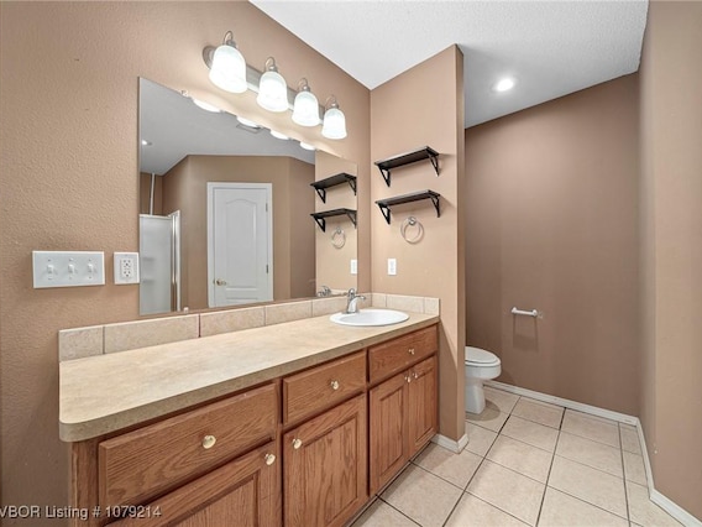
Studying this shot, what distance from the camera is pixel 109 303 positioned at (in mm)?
1086

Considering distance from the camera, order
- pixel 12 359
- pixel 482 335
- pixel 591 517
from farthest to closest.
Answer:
pixel 482 335 > pixel 591 517 > pixel 12 359

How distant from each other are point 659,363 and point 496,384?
1.43 m

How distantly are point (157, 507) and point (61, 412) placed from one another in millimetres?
310

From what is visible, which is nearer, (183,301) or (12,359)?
(12,359)

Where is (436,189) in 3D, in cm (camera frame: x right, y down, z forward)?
(56, -47, 178)

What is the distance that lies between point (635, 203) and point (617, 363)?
1.15 m

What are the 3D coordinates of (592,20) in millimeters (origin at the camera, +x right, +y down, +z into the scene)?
(1346, -1346, 1485)

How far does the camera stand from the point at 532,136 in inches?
90.9

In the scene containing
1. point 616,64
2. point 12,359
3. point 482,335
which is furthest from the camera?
point 482,335

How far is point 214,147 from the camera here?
4.70ft

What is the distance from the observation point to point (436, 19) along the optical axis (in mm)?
1526

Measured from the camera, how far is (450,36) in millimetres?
1638

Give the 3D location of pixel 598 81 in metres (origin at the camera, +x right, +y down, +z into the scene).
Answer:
(1.84, -1.35, 1.98)

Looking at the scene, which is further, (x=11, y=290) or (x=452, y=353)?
(x=452, y=353)

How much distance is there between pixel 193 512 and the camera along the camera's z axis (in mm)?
742

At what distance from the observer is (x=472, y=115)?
2.49 metres

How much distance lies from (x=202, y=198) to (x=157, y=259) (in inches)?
14.1

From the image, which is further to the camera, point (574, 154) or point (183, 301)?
point (574, 154)

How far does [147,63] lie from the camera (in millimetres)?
1187

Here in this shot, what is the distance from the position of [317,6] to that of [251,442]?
201 cm

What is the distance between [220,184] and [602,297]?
2.67 m

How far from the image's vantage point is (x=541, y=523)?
119 centimetres
